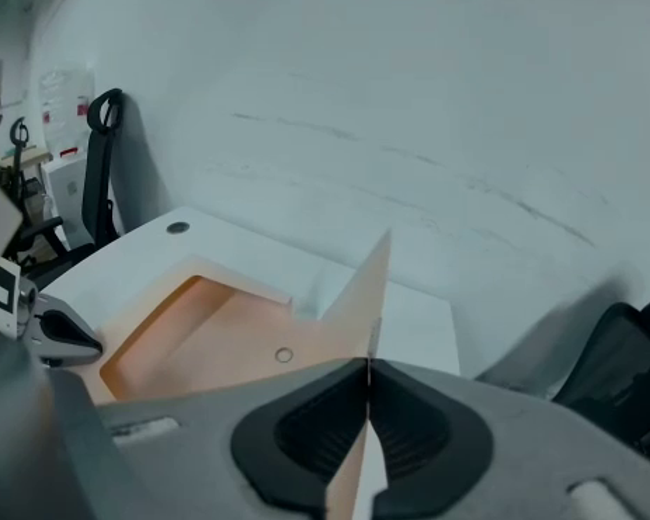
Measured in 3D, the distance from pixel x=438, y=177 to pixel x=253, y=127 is 18.1 in.
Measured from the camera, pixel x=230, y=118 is 19.1 in away.
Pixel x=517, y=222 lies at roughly 13.9 in from the camera.
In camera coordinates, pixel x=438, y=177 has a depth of 15.1 in.
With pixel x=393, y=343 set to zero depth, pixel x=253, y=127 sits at 3.1 in.
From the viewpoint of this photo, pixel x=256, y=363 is 13.1 in away.
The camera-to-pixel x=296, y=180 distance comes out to 20.0 in.
